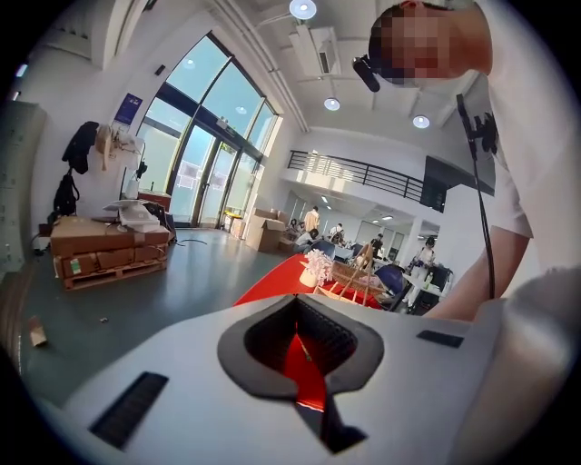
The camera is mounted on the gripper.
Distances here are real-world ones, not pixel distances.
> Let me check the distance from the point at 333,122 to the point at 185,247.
About 595 cm.
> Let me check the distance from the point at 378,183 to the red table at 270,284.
About 501 cm.
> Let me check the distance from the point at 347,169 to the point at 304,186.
About 173 cm.
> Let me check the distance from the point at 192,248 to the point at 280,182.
About 395 cm.
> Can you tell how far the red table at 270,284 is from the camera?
About 60 cm.
